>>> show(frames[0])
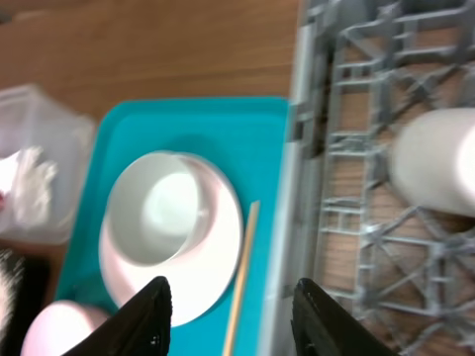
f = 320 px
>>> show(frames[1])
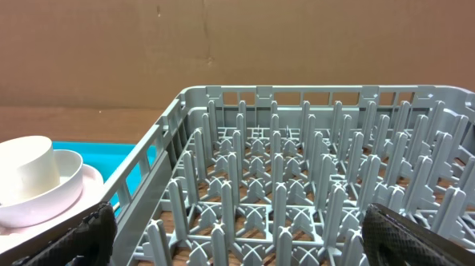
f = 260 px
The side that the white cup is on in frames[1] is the left.
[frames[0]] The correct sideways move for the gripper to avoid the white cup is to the right.
